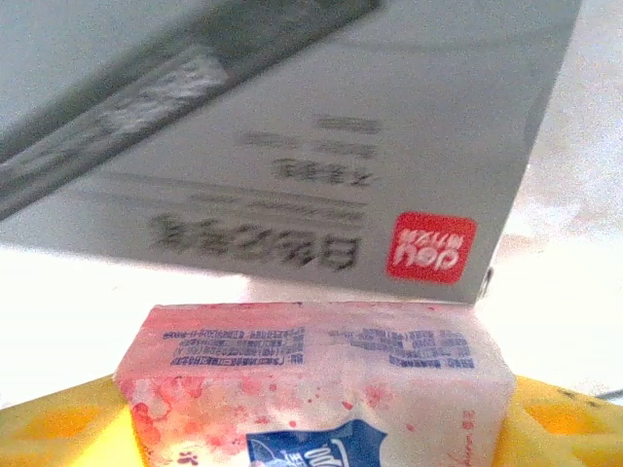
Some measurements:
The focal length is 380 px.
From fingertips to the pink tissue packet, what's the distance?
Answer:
Roughly 2.6 centimetres.
